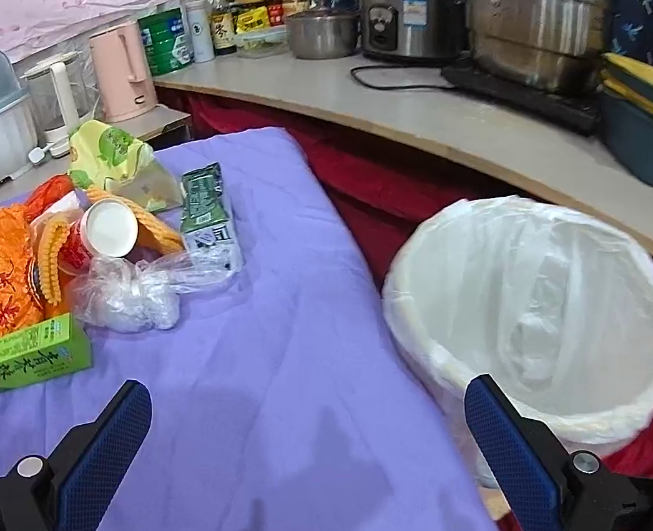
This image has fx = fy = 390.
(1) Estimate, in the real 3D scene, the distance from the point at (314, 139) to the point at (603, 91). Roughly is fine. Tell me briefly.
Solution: ~50 centimeters
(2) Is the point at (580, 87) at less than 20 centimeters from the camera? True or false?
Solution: False
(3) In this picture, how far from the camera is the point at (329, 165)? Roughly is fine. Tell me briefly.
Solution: Around 67 centimeters.
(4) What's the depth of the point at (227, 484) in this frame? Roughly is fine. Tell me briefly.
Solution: It's 20 centimeters away.
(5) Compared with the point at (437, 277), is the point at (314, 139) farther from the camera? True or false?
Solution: True
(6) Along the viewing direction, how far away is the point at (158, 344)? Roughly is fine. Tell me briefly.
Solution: About 28 centimeters.
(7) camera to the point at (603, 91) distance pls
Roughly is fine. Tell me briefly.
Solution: Around 41 centimeters.
